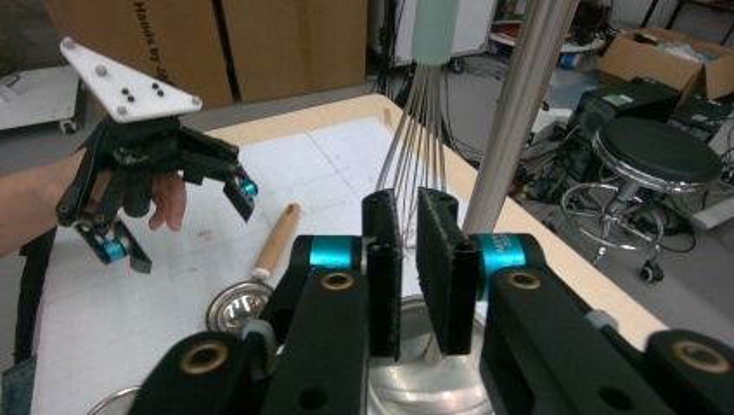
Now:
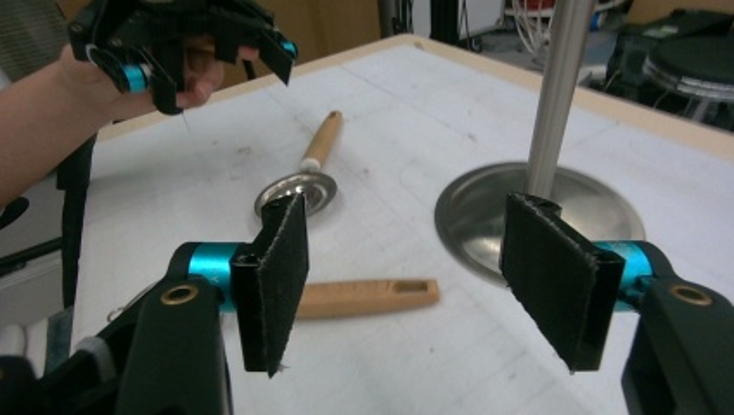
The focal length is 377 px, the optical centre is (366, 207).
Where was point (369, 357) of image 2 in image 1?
out of view
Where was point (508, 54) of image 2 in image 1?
[485, 80]
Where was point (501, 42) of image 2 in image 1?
[482, 65]
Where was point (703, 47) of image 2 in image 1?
[644, 131]
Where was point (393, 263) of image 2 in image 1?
hidden
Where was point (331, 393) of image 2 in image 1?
out of view
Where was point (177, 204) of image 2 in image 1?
[136, 293]
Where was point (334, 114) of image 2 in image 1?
[292, 209]
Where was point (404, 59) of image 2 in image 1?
[368, 138]
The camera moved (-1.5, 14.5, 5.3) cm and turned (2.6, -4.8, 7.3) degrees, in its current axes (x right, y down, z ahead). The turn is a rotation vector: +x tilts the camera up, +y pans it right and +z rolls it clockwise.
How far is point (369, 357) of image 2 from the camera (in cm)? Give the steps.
Match in image 1: out of view, so can't triangulate
Estimated depth ≈ 21.8 cm
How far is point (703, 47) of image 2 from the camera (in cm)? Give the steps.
Match in image 1: (644, 131)
Lens distortion: small
With the camera's turn undone = (644, 131) rotated by (-2.6, 4.8, -7.3) degrees = (681, 105)
Parallax in y = 105 - 47 = 58 px
Pixels from centre = 105 - 207 = -102 px
Depth = (focal length × move down - pixels from centre × move ahead) / parallax = (377 × 14.5 - (-102) × 5.3) / 58 = (5466.5 - (-540.6)) / 58 = 6007.1 / 58 = 103.6 cm
